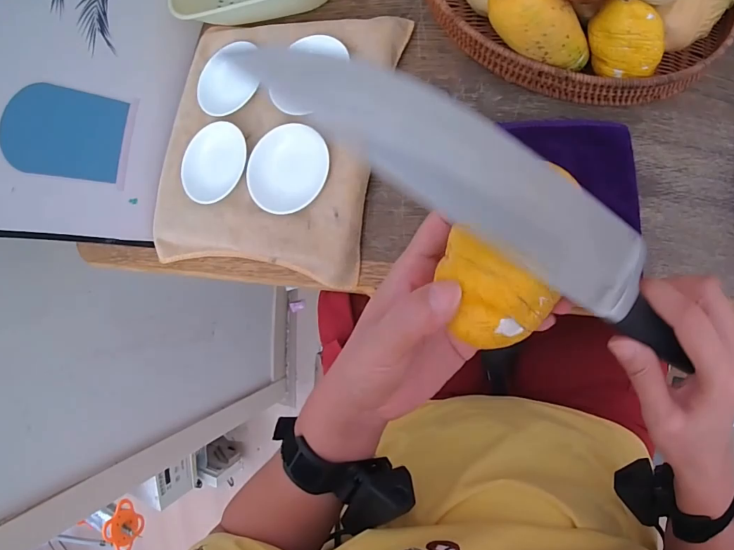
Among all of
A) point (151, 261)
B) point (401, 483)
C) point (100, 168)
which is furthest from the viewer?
point (151, 261)

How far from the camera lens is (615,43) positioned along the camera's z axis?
27.0 cm

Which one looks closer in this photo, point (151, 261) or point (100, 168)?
point (100, 168)

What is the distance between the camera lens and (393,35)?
1.246 ft

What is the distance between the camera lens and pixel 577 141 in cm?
33.6

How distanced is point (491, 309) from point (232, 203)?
0.326m

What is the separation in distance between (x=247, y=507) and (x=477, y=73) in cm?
43.2

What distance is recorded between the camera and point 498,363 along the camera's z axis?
0.507 metres

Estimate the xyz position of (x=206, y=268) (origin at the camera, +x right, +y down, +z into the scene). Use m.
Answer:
(-0.181, -0.009, 0.464)

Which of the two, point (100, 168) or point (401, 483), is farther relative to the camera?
point (100, 168)

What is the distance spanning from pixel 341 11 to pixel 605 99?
0.298 metres

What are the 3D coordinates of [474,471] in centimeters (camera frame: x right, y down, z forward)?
(7.7, 15.0, 29.8)

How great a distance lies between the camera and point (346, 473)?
0.889 feet

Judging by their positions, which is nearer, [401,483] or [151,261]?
[401,483]

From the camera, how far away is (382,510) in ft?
0.810

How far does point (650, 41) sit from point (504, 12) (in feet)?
0.403

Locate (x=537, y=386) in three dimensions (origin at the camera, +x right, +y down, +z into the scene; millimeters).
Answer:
(186, 125, 443)

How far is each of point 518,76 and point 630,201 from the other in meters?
0.154

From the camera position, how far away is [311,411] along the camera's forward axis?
27.0 centimetres

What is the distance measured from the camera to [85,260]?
0.536m

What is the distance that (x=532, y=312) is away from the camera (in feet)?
0.598

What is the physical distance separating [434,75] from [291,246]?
0.217 meters

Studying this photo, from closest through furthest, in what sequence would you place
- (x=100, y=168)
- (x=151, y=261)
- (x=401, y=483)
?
(x=401, y=483)
(x=100, y=168)
(x=151, y=261)
